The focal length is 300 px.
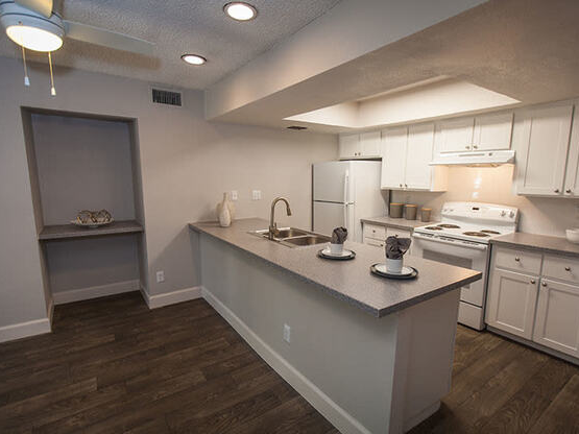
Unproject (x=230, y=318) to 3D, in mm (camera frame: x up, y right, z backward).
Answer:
(-997, -583, -2936)

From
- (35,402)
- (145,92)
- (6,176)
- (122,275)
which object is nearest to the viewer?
(35,402)

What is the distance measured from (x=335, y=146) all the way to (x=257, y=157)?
134 cm

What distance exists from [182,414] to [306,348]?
849 mm

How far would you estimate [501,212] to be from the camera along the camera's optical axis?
9.89ft

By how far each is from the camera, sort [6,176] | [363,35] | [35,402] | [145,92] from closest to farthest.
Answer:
1. [363,35]
2. [35,402]
3. [6,176]
4. [145,92]

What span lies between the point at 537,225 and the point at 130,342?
3889 millimetres

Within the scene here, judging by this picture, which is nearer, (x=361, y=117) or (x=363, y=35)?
(x=363, y=35)

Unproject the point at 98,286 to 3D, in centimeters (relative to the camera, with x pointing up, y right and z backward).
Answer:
(-82, -226, -354)

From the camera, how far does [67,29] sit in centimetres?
162

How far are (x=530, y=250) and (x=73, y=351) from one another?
12.7ft

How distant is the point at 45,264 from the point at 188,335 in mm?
1728

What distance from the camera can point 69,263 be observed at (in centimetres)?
336

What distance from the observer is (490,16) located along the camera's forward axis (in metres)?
1.15

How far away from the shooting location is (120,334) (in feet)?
9.00

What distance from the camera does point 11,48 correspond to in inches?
89.1

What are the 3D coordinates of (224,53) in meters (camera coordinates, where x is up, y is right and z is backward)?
(1.24, -0.49, -2.28)

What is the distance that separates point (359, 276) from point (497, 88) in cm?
169

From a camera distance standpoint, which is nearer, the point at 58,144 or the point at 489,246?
the point at 489,246

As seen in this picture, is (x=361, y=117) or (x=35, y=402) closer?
(x=35, y=402)

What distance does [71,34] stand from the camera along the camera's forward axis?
5.39 ft

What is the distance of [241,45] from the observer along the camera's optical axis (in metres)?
2.13

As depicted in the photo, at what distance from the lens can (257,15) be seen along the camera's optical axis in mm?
1723
